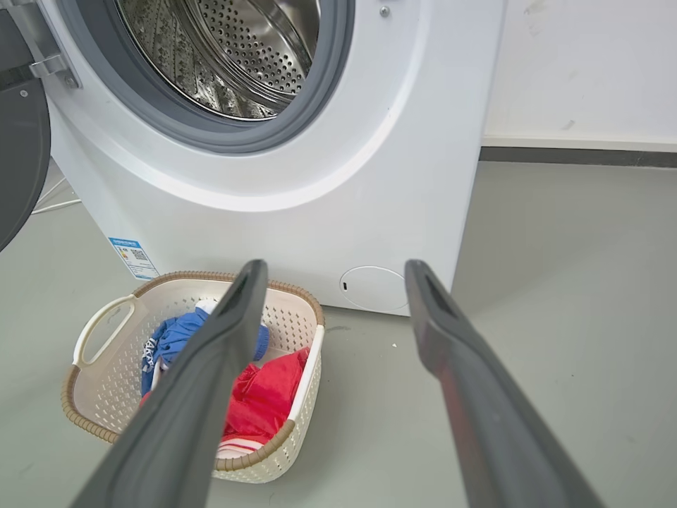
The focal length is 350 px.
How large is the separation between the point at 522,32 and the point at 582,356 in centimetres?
69.5

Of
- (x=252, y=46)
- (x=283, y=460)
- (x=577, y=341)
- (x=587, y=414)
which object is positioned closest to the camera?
(x=283, y=460)

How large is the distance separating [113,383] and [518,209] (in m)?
0.856

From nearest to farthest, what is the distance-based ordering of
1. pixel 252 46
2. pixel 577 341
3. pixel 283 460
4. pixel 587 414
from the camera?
pixel 283 460, pixel 587 414, pixel 577 341, pixel 252 46

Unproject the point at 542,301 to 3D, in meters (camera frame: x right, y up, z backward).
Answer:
(0.361, -0.084, -0.622)

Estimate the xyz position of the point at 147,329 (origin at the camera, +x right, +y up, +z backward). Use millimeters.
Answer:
(-296, -116, -527)

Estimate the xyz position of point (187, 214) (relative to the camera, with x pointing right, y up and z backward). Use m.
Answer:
(-0.233, 0.062, -0.527)

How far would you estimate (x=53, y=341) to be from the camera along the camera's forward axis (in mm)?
646

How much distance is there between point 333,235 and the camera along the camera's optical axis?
0.491 m

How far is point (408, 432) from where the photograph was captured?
1.586 feet

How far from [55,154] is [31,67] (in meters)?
0.154

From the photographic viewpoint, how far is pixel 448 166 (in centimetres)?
38.1

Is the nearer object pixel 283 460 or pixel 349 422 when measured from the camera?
pixel 283 460

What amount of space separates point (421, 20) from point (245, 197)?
309mm

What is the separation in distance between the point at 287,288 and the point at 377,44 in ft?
1.027

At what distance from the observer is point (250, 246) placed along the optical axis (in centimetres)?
54.5

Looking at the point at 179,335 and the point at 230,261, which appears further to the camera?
the point at 230,261

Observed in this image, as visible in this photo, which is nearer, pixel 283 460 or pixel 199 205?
pixel 283 460

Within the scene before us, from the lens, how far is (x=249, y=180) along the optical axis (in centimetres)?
47.7

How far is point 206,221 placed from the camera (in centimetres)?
53.1

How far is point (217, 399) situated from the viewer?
74 millimetres

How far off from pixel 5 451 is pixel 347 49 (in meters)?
0.743

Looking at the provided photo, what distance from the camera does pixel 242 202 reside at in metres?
0.497
